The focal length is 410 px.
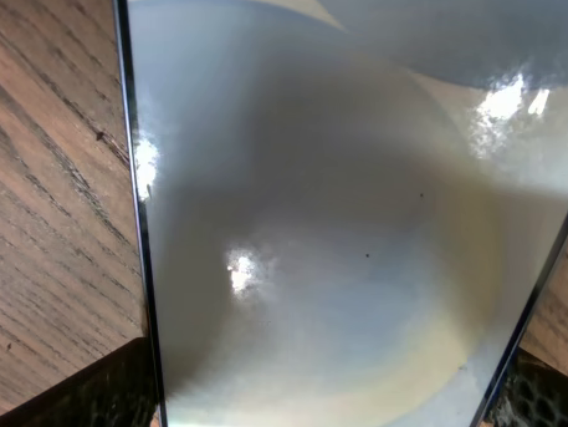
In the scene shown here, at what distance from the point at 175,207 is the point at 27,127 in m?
0.029

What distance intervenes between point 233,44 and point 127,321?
67 millimetres

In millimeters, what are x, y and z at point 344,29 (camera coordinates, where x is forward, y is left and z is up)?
(62, -10, 29)

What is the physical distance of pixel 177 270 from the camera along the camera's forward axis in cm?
8.7

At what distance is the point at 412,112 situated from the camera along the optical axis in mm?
67

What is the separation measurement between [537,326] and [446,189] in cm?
4.3

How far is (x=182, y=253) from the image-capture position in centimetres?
8.5

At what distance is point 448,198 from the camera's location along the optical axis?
7.2cm

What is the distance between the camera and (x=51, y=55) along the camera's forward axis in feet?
0.236

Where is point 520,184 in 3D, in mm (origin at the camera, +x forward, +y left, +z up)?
(70, -43, 5)

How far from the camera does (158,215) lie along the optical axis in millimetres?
82

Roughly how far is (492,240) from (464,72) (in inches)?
1.30

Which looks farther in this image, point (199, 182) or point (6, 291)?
point (6, 291)

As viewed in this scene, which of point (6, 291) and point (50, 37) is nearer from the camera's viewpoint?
point (50, 37)

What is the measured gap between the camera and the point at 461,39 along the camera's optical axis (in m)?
0.060

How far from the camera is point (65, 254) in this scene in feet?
0.298

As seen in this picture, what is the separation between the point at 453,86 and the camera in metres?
0.064

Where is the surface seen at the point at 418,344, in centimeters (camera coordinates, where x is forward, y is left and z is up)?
(8.6, -3.0, -2.9)

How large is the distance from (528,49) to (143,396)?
0.100 m

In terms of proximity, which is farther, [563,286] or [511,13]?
[563,286]

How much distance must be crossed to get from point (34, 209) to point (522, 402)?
0.107 m
